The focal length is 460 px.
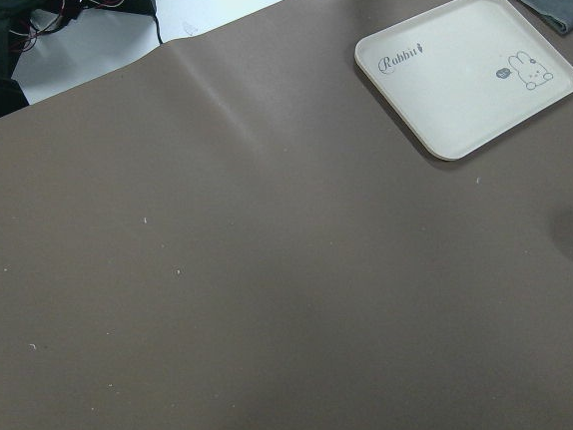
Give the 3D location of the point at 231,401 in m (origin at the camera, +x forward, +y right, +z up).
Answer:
(0.459, -0.055, -0.184)

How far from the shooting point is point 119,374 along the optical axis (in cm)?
45.1

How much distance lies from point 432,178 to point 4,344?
519 mm

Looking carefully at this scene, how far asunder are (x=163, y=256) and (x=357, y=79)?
36.2 centimetres

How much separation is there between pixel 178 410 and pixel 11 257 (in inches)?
9.20

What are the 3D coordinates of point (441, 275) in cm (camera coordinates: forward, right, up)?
(55.2, 18.2, -7.2)

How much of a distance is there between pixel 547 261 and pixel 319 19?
452 mm

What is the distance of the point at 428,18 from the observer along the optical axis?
2.345ft

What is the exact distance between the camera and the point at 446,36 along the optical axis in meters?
0.708

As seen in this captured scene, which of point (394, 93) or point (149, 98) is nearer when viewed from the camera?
point (149, 98)

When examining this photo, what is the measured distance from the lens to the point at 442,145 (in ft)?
2.051

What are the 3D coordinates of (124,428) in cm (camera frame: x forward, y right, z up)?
(43.3, -15.2, -20.1)

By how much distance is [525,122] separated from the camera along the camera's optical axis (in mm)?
669

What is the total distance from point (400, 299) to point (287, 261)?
0.135 m

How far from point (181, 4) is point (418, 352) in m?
0.664

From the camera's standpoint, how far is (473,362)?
516mm

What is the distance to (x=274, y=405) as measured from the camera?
1.524ft

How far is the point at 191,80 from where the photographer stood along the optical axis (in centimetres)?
60.0

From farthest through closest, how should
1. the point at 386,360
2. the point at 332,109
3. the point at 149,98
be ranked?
the point at 332,109 → the point at 149,98 → the point at 386,360

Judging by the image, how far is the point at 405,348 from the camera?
51.0 cm

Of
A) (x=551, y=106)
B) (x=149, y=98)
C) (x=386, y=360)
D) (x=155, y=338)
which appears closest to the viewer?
(x=155, y=338)

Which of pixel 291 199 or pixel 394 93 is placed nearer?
pixel 291 199

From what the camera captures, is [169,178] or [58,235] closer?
[58,235]
